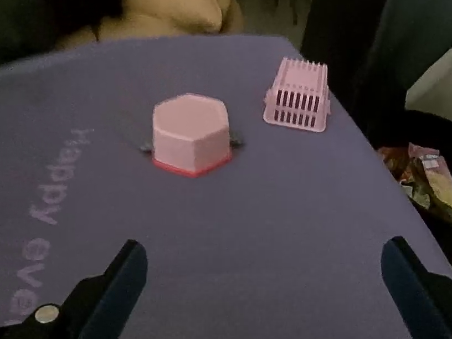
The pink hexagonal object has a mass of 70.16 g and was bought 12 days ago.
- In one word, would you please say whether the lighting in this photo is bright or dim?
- Dim
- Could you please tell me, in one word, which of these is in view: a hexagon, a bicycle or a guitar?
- Hexagon
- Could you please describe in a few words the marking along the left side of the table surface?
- Pale pinkish lettering
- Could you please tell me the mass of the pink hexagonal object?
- The pink hexagonal object has a mass of 70.16 g.
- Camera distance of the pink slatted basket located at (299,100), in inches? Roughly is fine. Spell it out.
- Twelve inches
